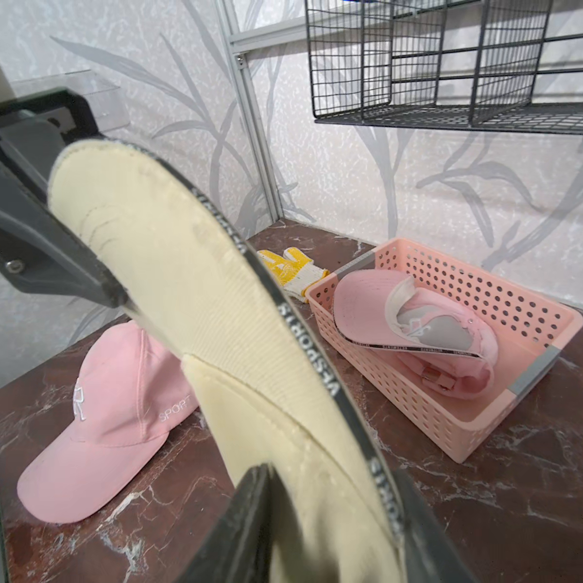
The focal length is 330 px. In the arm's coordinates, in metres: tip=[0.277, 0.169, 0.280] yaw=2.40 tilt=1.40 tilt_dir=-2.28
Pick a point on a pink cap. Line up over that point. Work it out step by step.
Pink cap: pixel (131, 399)
Spot straight below the gripper: (325, 480)
Offset right in the image ≈ -0.276 m
Offset up in the image ≈ 0.203 m
Image right, in the arm's axes = (cos(yaw), sin(yaw)) = (cos(2.40), sin(2.40)) = (-0.737, 0.675)
Image up, in the arm's axes = (-sin(yaw), cos(yaw)) = (-0.675, -0.737)
Move = offset right × image right + offset up × image up = -0.276 × (-0.737, 0.675) + 0.203 × (-0.675, -0.737) = (0.066, -0.336) m
New position = tip + move = (0.277, 0.169) + (0.066, -0.336) = (0.343, -0.167) m
Distance to move = √(0.066² + (-0.336)²) = 0.342 m
Lined up before the move (within 0.02 m)? 0.342 ≥ 0.02, so no
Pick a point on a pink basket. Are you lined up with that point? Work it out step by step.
Pink basket: pixel (536, 324)
Spot straight below the gripper: (325, 480)
Offset right in the image ≈ 0.235 m
Offset up in the image ≈ 0.274 m
Image right, in the arm's axes = (cos(yaw), sin(yaw)) = (cos(2.40), sin(2.40)) = (-0.737, 0.675)
Image up, in the arm's axes = (-sin(yaw), cos(yaw)) = (-0.675, -0.737)
Move = offset right × image right + offset up × image up = 0.235 × (-0.737, 0.675) + 0.274 × (-0.675, -0.737) = (-0.358, -0.043) m
New position = tip + move = (0.277, 0.169) + (-0.358, -0.043) = (-0.081, 0.126) m
Distance to move = √((-0.358)² + (-0.043)²) = 0.361 m
Lined up (within 0.02 m)? 0.361 ≥ 0.02, so no
